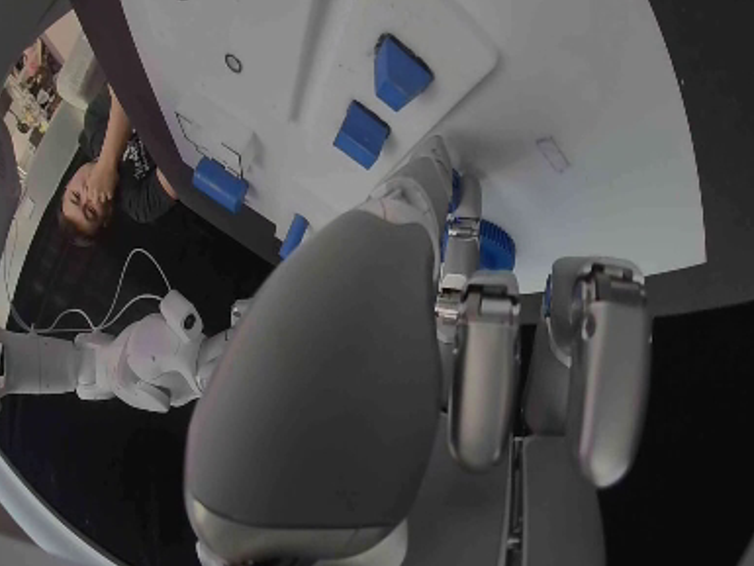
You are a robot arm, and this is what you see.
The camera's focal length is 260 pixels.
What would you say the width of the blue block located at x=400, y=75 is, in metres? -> approximately 0.018 m
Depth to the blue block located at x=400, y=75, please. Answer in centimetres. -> approximately 8.5 cm
